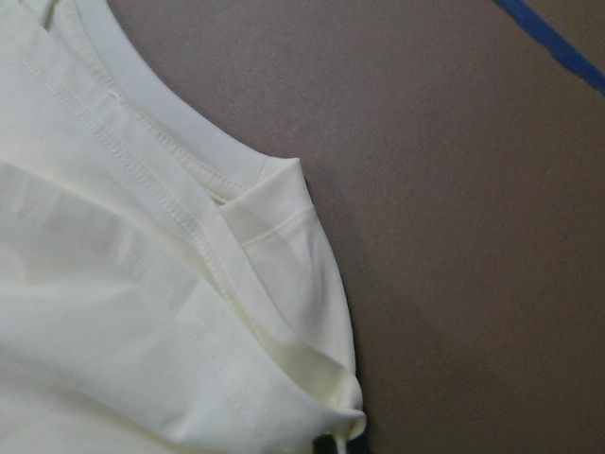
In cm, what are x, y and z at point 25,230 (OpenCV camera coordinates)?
(-12.7, 0.2, 20.0)

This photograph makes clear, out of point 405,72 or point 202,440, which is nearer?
point 202,440

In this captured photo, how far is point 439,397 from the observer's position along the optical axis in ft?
0.56

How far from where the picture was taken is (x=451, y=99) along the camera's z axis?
19.6 cm

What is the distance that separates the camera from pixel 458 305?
17.6 cm

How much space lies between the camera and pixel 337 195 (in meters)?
0.19

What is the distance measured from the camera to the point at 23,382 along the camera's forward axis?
0.19m

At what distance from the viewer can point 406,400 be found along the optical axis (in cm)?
17.0

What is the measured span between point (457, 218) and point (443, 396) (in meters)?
0.07

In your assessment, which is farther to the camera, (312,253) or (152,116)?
(152,116)

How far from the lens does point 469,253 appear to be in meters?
0.18

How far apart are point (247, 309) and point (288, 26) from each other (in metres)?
0.14

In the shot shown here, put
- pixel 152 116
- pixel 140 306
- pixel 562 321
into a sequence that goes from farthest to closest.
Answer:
pixel 152 116, pixel 140 306, pixel 562 321

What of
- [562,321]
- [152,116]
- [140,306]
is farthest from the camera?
[152,116]

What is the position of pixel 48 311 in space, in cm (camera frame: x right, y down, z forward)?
(-11.1, 3.8, 19.1)

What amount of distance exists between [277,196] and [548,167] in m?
0.12

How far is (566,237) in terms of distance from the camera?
177 mm

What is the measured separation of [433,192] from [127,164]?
141mm

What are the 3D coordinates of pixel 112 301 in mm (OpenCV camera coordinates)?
(-84, 33, 193)

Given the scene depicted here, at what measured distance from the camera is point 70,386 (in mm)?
188

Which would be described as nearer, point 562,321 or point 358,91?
point 562,321

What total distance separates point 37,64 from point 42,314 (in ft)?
0.41

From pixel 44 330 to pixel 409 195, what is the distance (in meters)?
0.17
